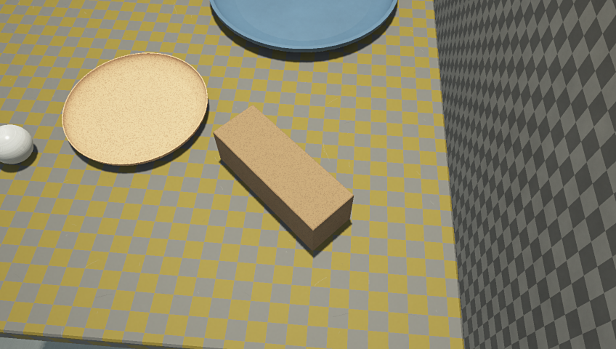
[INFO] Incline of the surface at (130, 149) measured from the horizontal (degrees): 0
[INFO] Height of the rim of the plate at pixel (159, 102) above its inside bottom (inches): 0.6
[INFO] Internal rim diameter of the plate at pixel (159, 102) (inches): 6.3
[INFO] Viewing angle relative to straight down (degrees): 31
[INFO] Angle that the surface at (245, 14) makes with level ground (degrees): 1
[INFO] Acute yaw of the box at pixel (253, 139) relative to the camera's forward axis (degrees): 43
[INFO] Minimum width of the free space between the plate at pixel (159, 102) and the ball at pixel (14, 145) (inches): 1.3
